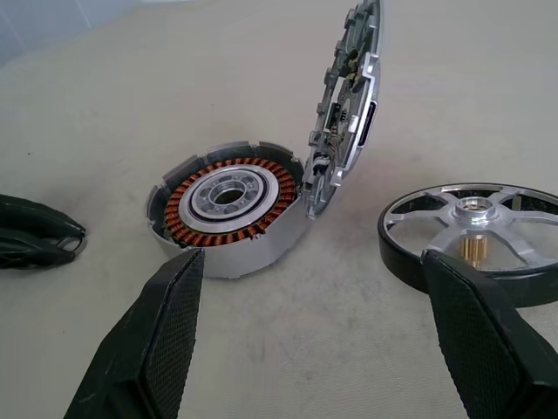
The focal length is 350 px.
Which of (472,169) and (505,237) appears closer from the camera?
(505,237)

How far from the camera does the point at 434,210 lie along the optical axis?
0.157 meters

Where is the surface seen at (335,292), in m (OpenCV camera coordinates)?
(0.028, 0.039, 0.161)

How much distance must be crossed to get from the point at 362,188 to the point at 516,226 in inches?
3.44

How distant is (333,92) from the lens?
0.172m

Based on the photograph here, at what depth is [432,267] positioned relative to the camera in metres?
0.097

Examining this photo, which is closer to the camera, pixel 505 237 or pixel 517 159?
pixel 505 237

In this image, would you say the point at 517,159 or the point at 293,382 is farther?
the point at 517,159

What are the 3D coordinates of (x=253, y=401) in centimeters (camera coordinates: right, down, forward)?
(-0.9, 7.4, 13.1)

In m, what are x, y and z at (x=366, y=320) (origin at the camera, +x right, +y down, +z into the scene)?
(0.040, 0.048, 0.148)

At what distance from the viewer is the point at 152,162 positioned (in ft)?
0.888

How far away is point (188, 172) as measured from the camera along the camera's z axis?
0.211 metres

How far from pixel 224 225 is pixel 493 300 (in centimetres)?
12.0

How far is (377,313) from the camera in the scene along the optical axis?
14.9 centimetres

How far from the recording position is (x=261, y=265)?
0.170 m

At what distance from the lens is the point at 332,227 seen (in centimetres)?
19.2

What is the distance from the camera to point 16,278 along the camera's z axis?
0.208 metres

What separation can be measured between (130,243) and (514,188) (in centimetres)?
21.1

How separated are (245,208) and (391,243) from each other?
0.072 meters

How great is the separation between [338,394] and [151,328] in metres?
0.091
